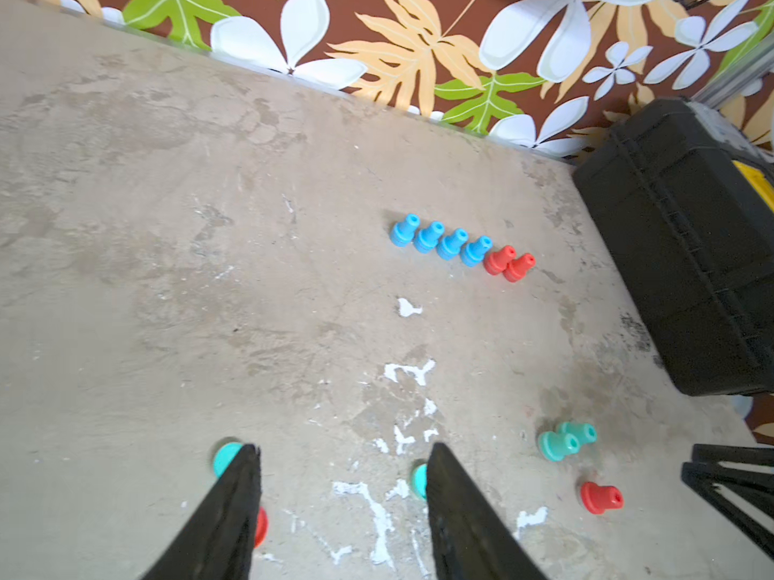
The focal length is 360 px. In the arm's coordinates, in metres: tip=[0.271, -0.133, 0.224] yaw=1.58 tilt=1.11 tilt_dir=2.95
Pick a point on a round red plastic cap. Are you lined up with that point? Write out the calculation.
Round red plastic cap: at (603, 499)
Going straight down, the gripper lands at: (235, 503)
Gap right in the picture ≈ 0.338 m
Gap up in the picture ≈ 0.006 m
Picture right, in the arm's axes = (cos(yaw), sin(yaw)) = (cos(1.58), sin(1.58)) = (-0.009, 1.000)
Picture up, in the arm's axes = (-sin(yaw), cos(yaw)) = (-1.000, -0.009)
Move = gap right × picture right + gap up × picture up = 0.338 × (-0.009, 1.000) + 0.006 × (-1.000, -0.009) = (-0.009, 0.338) m
Goal = tip + move = (0.271, -0.133) + (-0.009, 0.338) = (0.262, 0.205) m
Length of the move = √((-0.009)² + 0.338²) = 0.338 m
Lined up (within 0.02 m)? 0.338 ≥ 0.02, so no
